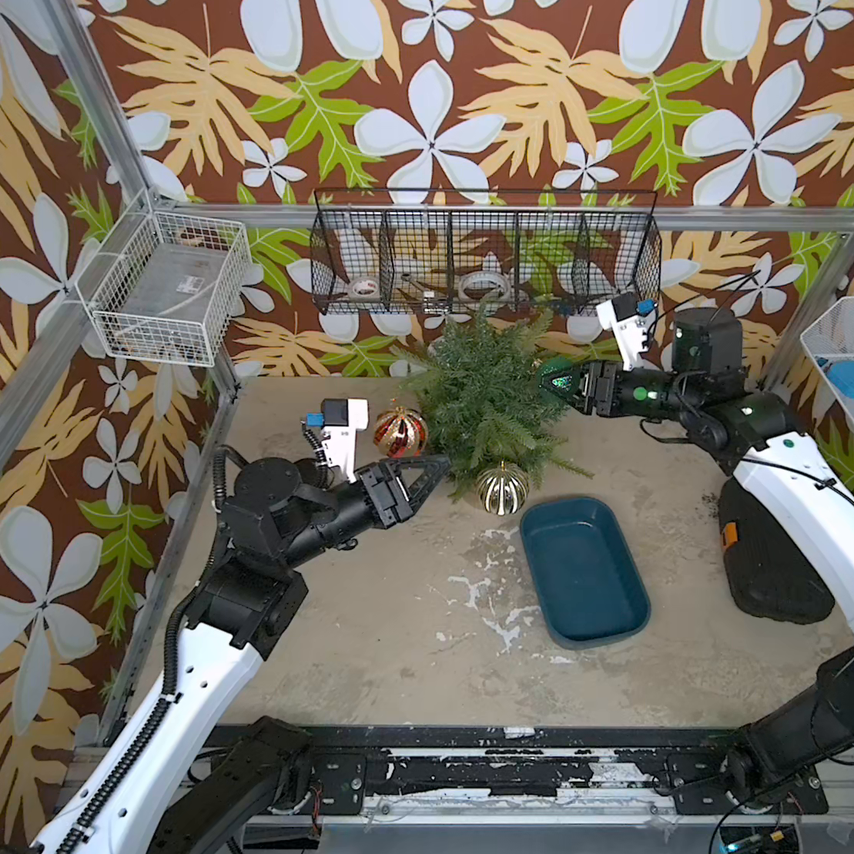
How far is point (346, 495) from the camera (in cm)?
57.5
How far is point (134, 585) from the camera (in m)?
0.914
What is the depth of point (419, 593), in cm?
94.0
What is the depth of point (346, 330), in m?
1.175
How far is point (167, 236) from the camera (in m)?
0.952
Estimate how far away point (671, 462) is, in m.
1.105
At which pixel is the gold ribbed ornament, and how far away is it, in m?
(502, 490), 0.754 m
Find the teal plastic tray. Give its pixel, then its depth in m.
(591, 589), 0.921 m
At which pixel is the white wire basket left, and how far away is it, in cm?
(160, 282), 87.6 cm
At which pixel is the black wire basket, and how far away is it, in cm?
(453, 250), 99.0 cm
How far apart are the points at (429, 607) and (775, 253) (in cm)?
88.2
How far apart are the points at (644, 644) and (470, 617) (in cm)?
27.5
